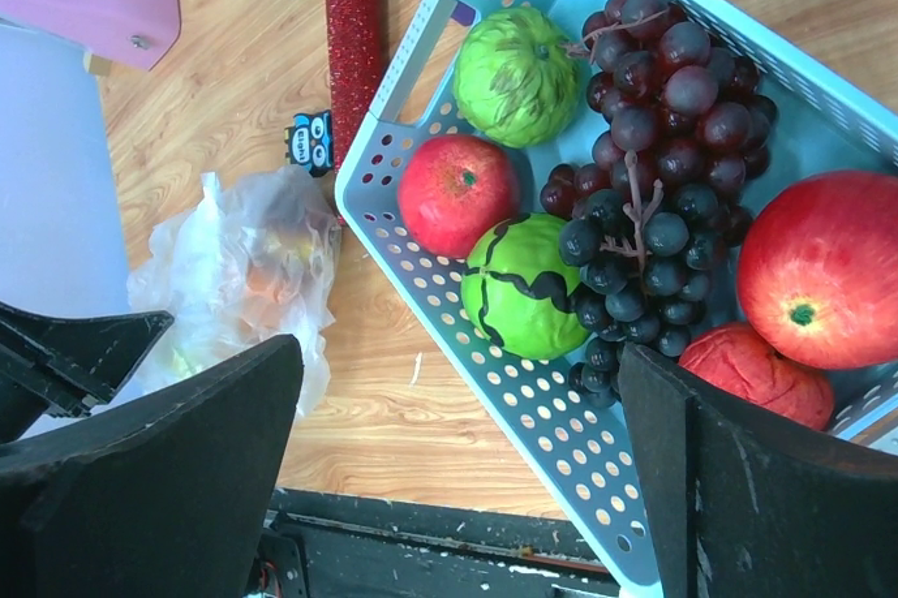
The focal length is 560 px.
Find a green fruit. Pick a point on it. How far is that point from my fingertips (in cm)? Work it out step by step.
Where the fingertips would meet: at (458, 350), depth ≈ 14.9 cm
Green fruit: at (515, 80), depth ≈ 28.1 cm
Ahead = object depth - fingertip depth = 28.1 - 14.9 = 13.2 cm
Right of the fingertips ≈ 2.4 cm
Down from the fingertips ≈ -12.0 cm
Straight-line distance = √(ahead² + right² + down²) = √(13.2² + 2.4² + (-12.0)²) = 18.0 cm
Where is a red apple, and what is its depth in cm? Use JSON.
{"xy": [853, 275], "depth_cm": 19.5}
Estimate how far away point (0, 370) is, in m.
0.36
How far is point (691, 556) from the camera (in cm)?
9.6
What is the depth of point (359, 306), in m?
0.48
